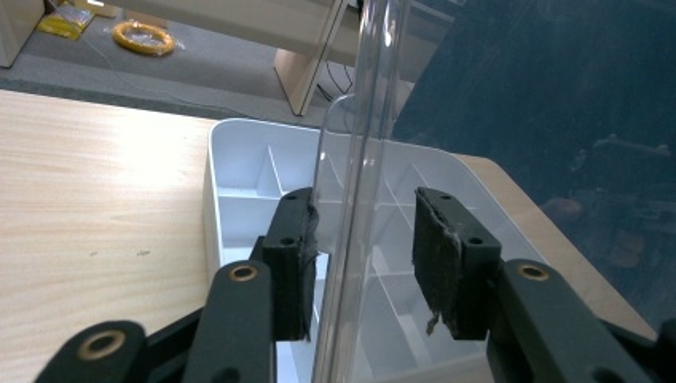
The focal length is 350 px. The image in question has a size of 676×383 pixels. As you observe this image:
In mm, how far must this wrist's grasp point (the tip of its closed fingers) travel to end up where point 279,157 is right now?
250

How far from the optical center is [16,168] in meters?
0.285

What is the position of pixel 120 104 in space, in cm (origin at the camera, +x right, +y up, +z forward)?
(-87.0, 34.8, 137.2)

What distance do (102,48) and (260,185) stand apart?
68.18 inches

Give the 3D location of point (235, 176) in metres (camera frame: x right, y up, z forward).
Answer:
(-0.104, 0.016, 0.351)

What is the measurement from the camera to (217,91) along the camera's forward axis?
67.07 inches

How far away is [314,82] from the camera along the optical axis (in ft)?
5.505

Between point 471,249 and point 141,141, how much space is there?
377 millimetres

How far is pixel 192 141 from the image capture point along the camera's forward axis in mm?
392

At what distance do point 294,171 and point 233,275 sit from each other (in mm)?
298

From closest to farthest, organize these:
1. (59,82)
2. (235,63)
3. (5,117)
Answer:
(5,117) < (59,82) < (235,63)

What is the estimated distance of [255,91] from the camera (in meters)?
1.849

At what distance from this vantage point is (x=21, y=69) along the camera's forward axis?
129.7 cm

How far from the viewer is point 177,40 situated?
191.6cm

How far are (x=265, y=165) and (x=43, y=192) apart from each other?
181mm

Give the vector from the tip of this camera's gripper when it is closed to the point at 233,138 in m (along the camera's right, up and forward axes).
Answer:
(-0.107, 0.058, 0.210)

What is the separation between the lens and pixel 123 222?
0.288 m

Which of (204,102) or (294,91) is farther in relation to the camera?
(294,91)

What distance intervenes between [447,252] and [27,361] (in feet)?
0.835

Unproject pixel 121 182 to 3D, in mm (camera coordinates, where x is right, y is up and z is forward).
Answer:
(-198, 8, 315)

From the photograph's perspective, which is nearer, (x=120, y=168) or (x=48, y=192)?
(x=48, y=192)

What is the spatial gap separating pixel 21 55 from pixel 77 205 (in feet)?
5.185

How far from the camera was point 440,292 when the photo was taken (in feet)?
0.275

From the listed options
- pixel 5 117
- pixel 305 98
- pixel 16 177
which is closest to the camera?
pixel 16 177

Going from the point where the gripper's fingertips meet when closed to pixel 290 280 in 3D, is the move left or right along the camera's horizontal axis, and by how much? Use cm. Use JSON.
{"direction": "left", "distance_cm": 2.0}

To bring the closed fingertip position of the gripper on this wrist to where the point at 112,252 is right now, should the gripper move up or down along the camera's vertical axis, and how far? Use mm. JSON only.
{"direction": "down", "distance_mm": 40}
